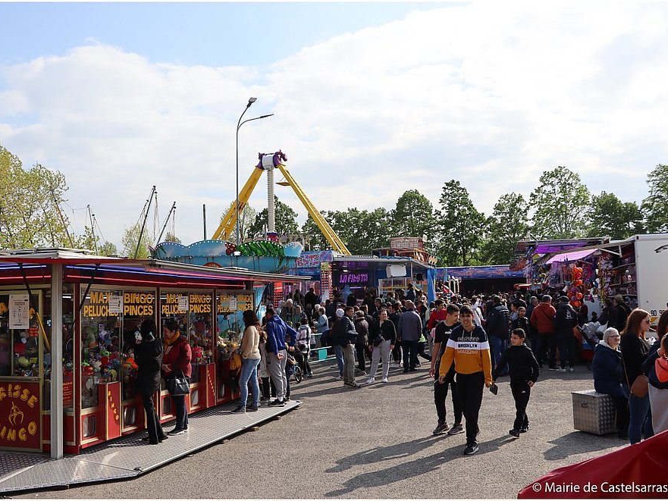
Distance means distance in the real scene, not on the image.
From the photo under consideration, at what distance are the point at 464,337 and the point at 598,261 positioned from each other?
41.2 feet

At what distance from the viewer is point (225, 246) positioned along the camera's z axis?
25009 millimetres

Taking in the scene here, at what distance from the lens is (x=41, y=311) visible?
298 inches

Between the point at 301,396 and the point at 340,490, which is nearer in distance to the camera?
the point at 340,490

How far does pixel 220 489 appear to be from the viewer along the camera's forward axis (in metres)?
6.34

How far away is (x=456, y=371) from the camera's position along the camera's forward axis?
25.4 feet

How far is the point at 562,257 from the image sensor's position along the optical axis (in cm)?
2047

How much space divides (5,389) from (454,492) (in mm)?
5574

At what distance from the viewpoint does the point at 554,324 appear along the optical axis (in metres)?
14.5

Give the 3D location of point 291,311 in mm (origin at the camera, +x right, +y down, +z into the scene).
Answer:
(-1267, 1832, 18677)

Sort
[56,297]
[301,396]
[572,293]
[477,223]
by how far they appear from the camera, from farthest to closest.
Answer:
[477,223] → [572,293] → [301,396] → [56,297]

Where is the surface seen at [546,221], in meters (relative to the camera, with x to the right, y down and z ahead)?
(21.06, -2.86, 62.82)

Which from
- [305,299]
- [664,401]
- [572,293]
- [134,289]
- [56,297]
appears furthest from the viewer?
[305,299]

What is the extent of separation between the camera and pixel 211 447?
322 inches

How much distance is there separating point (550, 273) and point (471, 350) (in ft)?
66.8

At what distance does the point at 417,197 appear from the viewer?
231 ft

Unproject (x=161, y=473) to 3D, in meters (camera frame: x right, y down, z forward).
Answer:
(-1.92, 2.49, 6.96)

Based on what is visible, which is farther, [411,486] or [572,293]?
[572,293]

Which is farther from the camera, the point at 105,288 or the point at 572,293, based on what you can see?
the point at 572,293

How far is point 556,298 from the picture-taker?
772 inches

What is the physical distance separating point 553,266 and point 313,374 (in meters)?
14.0

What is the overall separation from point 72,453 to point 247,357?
324 cm

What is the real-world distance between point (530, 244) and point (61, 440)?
1042 inches
